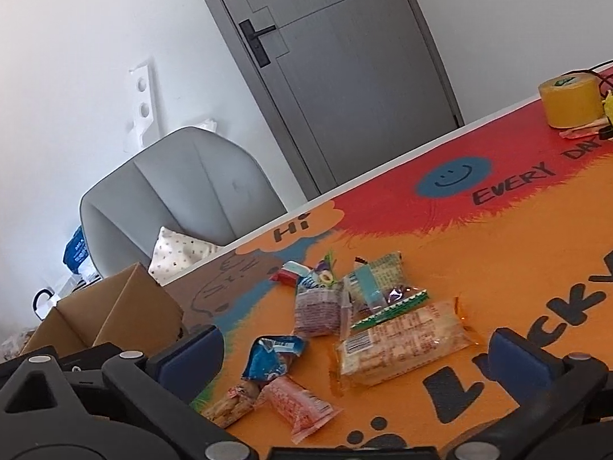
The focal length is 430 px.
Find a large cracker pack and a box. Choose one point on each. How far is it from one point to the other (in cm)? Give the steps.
Large cracker pack: at (401, 341), depth ≈ 26.7 cm
Box: at (114, 316), depth ≈ 31.3 cm
Gap across the image ≈ 23.3 cm
Depth gap = 31.3 − 26.7 = 4.6 cm
Total distance = √(gap across the image² + depth gap²) = √(23.3² + 4.6²) = 23.7 cm
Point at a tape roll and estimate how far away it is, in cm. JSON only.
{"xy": [569, 100], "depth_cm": 43.8}
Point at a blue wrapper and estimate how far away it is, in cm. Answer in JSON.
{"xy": [272, 357], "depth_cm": 30.6}
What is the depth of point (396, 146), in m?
2.037
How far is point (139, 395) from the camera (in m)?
0.069
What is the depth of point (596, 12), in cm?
75.6
